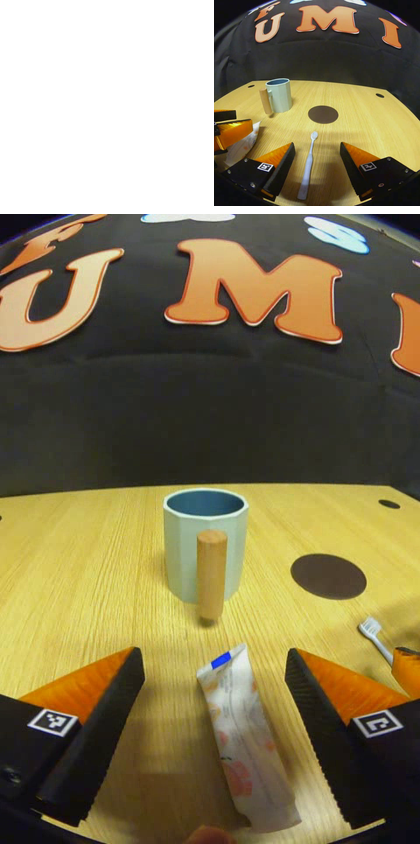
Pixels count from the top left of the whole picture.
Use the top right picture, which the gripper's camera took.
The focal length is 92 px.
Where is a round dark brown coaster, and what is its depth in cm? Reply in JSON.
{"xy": [323, 114], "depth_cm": 26.1}
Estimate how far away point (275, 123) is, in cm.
22.0
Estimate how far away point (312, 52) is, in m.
0.459
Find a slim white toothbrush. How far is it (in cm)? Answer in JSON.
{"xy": [308, 165], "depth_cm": 12.3}
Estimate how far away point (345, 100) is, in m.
0.343
